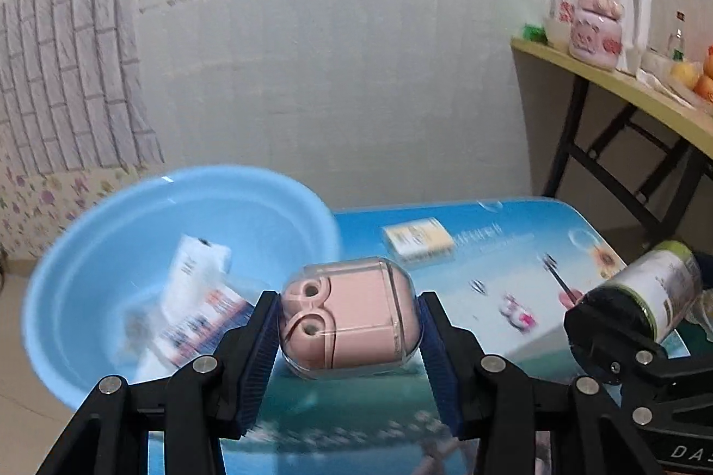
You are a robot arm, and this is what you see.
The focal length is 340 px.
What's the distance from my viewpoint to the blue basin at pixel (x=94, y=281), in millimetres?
240mm
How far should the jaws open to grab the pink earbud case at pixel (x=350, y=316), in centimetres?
4.4cm
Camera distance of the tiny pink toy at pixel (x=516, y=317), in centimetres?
25.7cm
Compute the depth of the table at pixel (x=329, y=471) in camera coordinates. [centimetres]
17.2cm
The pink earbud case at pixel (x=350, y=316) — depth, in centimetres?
10.0cm
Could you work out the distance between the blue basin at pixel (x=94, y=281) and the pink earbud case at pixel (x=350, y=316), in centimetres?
27.6cm
